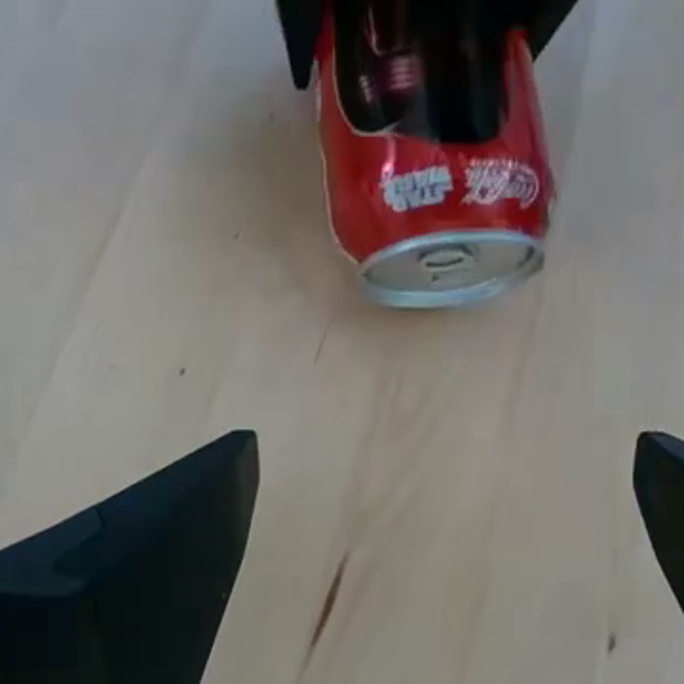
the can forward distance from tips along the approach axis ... 6 cm.
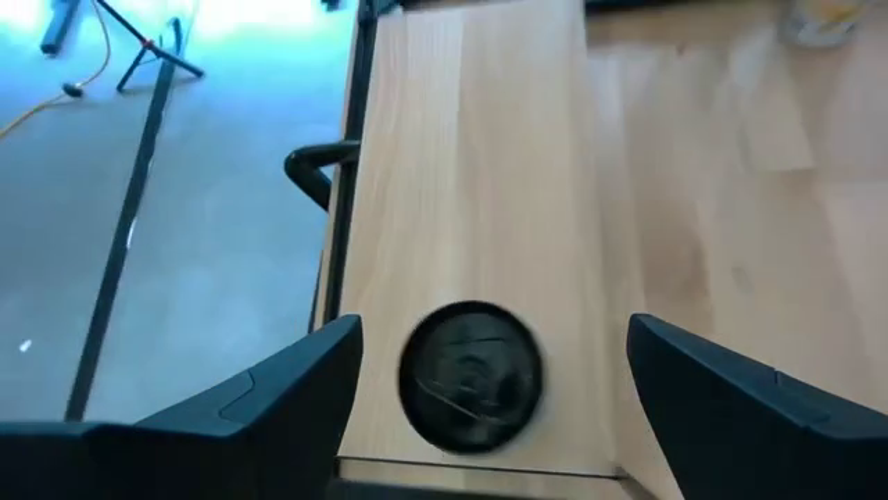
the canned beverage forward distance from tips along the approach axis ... 31 cm.
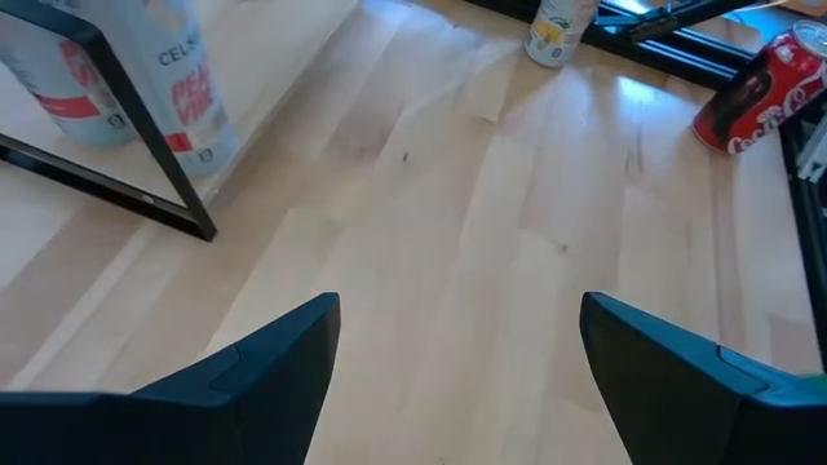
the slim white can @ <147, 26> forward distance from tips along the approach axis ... 12 cm.
